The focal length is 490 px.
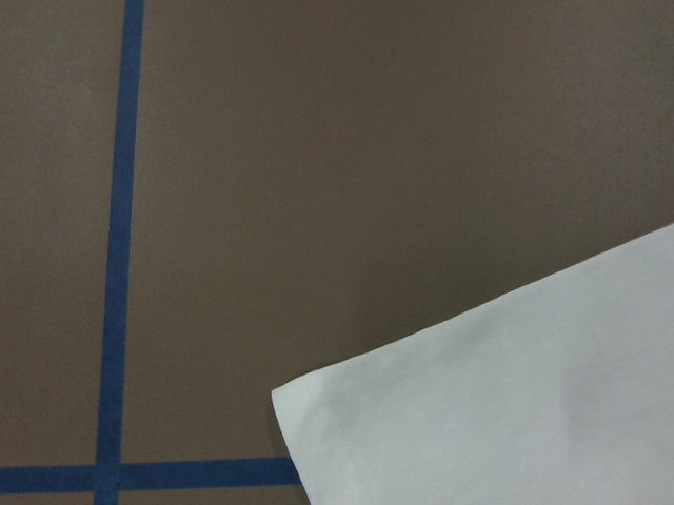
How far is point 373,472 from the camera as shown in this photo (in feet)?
0.604

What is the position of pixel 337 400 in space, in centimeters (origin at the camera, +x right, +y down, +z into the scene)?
(0.0, 5.7, 19.1)

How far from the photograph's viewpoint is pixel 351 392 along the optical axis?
0.192 metres

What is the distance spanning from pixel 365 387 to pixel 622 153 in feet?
0.486

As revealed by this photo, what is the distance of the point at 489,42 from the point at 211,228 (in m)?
0.153

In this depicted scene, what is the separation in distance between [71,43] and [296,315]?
178mm

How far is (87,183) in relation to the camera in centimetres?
22.2

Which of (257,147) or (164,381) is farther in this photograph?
(257,147)

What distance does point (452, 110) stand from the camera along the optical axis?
0.220m

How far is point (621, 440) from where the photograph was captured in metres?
0.182

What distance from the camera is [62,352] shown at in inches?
8.04

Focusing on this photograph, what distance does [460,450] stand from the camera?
0.184m

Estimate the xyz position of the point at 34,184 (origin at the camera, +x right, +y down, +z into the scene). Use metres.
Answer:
(-0.139, -0.032, 0.224)

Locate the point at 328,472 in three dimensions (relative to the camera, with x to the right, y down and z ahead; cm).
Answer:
(-0.4, 8.2, 18.5)

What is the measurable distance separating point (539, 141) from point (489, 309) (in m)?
0.078

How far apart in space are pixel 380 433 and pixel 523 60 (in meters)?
0.176

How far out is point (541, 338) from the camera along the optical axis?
7.59 inches

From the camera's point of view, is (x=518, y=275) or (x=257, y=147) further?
(x=257, y=147)

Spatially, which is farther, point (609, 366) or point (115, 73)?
point (115, 73)

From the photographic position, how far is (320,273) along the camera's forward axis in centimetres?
20.6

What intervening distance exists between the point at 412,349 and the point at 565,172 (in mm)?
101
